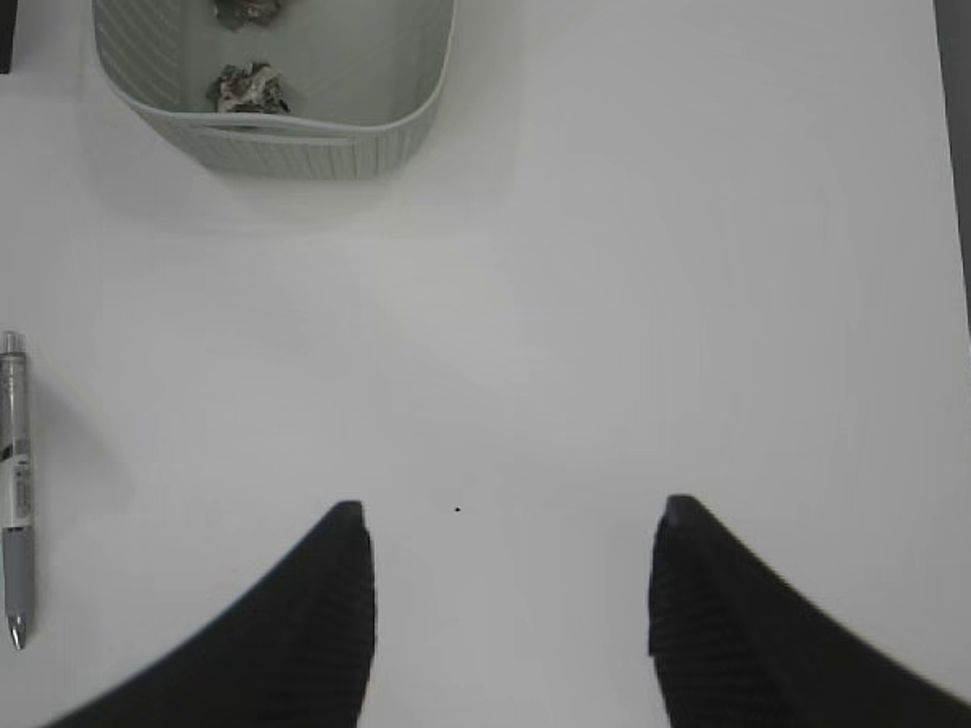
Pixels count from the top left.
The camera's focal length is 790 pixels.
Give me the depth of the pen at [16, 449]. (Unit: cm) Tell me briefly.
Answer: Looks like 38.1 cm.
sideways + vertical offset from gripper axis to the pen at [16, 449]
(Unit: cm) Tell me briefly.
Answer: It's 23.2 cm left and 12.5 cm down.
